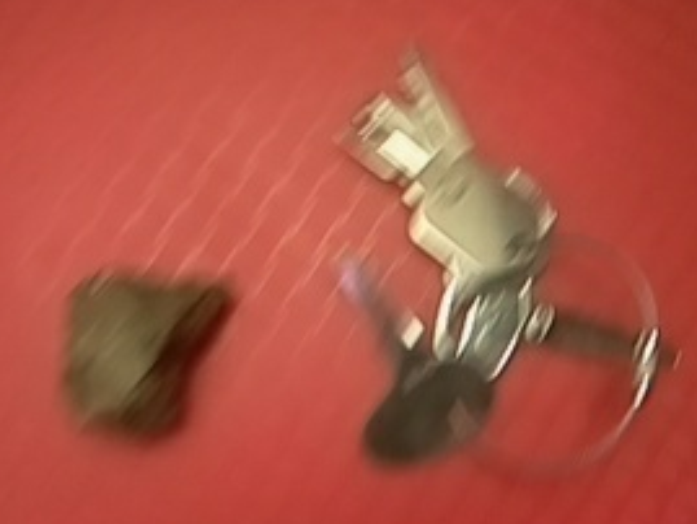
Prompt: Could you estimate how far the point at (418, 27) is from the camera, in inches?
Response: About 8.7 in.

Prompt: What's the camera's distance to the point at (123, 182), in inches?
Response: Depth: 8.4 in.

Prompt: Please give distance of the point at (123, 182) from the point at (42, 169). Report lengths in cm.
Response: Straight line: 2.1 cm.

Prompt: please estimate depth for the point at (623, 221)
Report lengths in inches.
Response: Close to 8.5 in.

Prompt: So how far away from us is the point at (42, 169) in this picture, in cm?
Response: It's 21.2 cm away.

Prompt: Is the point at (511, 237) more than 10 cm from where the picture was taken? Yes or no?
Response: yes

